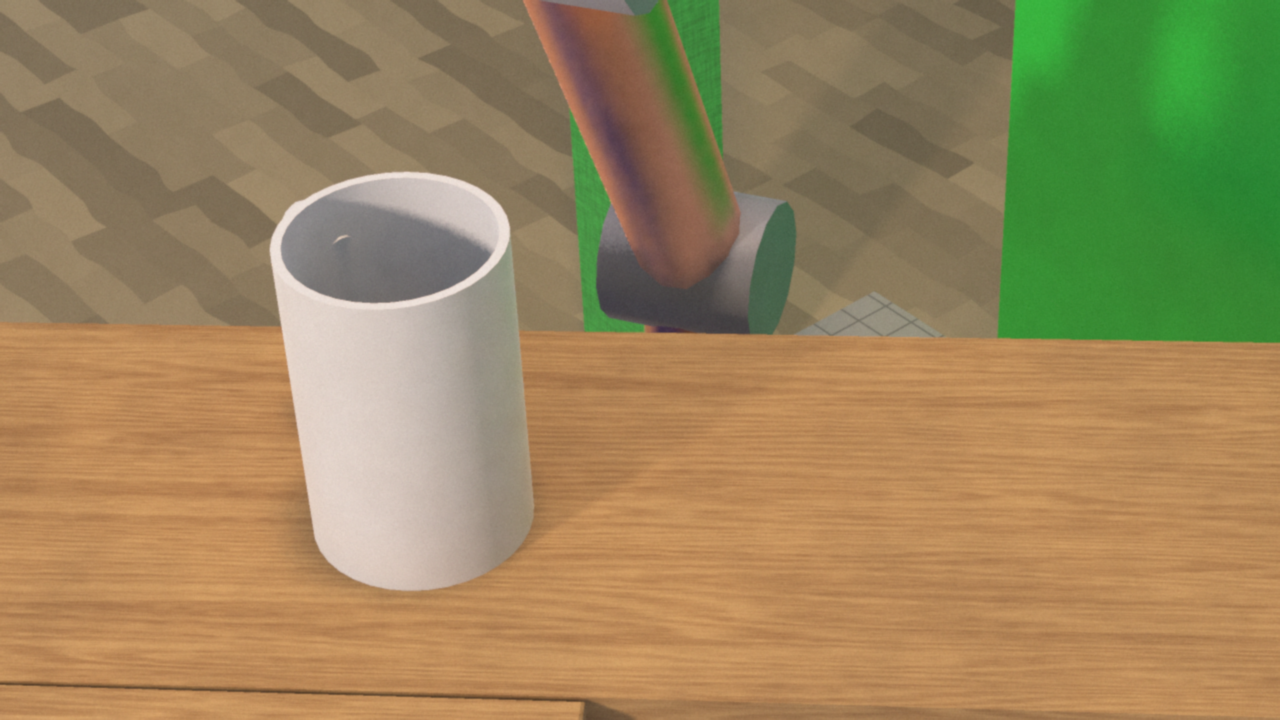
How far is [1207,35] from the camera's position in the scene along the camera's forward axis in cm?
116.9

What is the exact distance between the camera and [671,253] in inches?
39.11

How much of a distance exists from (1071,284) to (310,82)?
1832 millimetres

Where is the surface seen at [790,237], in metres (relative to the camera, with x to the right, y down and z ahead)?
(0.061, -0.050, 1.050)

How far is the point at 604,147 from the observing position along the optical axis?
3.044ft

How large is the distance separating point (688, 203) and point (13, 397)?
25.9 cm

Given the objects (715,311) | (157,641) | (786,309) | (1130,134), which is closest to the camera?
(157,641)

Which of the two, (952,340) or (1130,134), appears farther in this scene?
(1130,134)

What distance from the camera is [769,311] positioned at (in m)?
1.042

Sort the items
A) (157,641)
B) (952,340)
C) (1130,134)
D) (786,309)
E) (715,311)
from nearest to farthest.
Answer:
(157,641) → (952,340) → (715,311) → (1130,134) → (786,309)

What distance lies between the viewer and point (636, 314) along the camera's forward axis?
1.039 meters

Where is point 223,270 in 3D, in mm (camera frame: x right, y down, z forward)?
(-442, -95, 2727)

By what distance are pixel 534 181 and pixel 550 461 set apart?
79.42 inches

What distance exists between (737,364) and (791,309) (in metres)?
1.763

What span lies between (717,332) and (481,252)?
0.859ft

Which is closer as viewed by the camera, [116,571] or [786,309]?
[116,571]

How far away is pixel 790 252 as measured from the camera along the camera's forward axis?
1.055 meters

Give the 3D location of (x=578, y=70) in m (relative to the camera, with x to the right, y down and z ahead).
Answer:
(-0.021, -0.099, 0.881)

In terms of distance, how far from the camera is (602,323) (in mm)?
2420

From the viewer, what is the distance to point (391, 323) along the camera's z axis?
0.727 m

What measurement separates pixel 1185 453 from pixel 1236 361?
0.175ft

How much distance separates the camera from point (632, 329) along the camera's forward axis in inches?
93.66

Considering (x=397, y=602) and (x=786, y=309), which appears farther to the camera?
(x=786, y=309)
